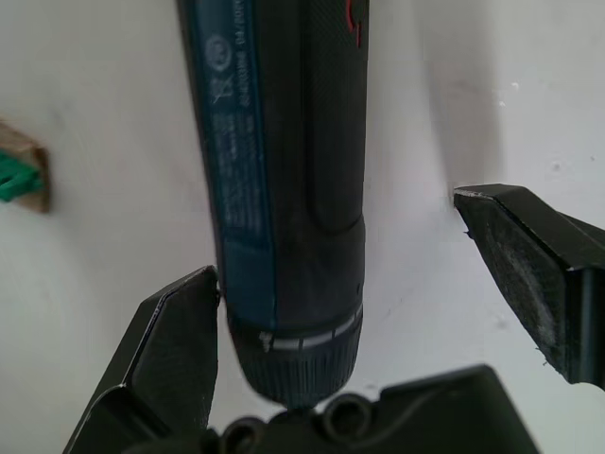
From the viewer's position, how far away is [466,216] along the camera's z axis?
0.333ft

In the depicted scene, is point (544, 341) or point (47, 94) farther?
point (47, 94)

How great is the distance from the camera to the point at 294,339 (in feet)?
0.284

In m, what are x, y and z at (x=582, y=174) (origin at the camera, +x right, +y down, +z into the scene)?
(0.078, -0.014, 0.102)

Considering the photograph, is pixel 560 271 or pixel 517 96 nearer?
pixel 560 271

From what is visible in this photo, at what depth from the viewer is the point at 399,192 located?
4.19 inches

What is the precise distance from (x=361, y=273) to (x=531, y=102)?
6.3 centimetres

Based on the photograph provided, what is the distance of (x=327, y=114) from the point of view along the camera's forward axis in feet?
0.233

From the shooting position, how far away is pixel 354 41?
0.231 ft

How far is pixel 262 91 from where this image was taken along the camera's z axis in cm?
6.7

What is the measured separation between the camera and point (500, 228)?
7.8cm

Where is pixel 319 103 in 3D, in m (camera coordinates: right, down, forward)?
(0.003, -0.023, 0.070)

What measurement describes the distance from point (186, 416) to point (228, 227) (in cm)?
3.9

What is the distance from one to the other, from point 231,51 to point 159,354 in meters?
0.059

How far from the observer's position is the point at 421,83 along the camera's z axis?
0.313 feet

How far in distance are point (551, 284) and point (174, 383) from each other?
74 mm

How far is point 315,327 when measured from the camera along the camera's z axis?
8.7cm

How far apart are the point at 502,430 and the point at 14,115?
0.153 meters

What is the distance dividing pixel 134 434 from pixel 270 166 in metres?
0.052

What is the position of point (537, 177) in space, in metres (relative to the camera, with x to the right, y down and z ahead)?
(0.066, -0.014, 0.104)
